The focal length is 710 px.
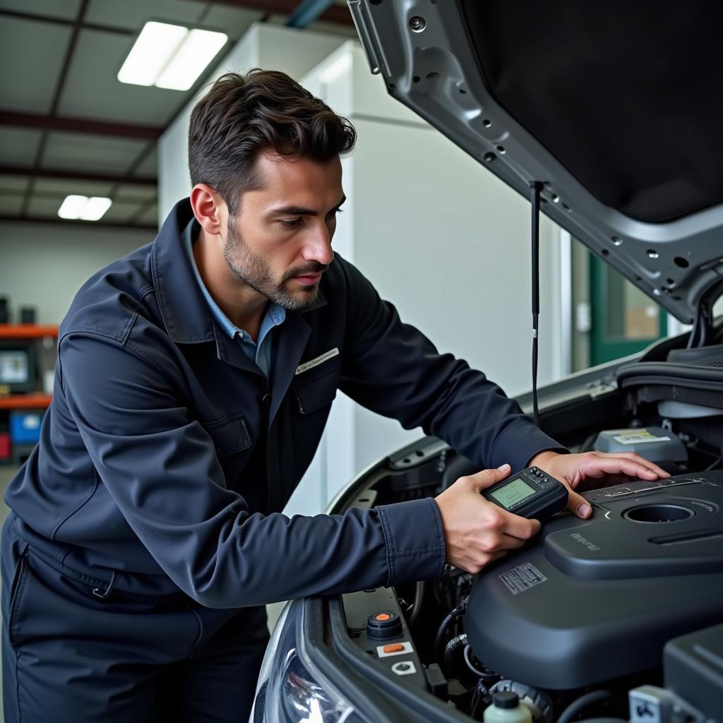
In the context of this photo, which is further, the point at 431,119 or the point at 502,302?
the point at 502,302

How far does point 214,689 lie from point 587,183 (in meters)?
1.07

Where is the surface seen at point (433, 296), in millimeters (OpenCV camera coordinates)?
(325, -296, 3203)

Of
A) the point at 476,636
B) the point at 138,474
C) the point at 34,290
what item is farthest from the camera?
the point at 34,290

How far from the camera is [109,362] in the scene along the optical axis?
899mm

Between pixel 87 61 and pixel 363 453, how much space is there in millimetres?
3258

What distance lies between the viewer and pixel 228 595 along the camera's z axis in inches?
31.4

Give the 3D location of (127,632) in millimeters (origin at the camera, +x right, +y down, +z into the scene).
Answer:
(-353, 409, 1063)

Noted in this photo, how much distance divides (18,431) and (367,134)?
17.1 ft

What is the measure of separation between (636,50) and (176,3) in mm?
3463

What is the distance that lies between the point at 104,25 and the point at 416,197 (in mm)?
2222

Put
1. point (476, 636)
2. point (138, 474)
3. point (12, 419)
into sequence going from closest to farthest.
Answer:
point (476, 636) < point (138, 474) < point (12, 419)

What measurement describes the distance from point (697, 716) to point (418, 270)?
9.10 feet

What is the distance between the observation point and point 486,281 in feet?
10.9

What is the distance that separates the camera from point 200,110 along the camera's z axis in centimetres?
111

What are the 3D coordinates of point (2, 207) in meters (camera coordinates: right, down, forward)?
(-4.38, -1.87, 8.60)

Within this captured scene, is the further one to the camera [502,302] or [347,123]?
[502,302]

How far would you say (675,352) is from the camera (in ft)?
4.25

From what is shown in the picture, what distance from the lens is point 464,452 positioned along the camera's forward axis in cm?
123

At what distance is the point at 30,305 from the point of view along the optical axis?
8.92 metres

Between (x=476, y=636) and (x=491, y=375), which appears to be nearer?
(x=476, y=636)

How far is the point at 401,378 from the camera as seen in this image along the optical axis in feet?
4.28

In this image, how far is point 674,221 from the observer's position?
1237mm
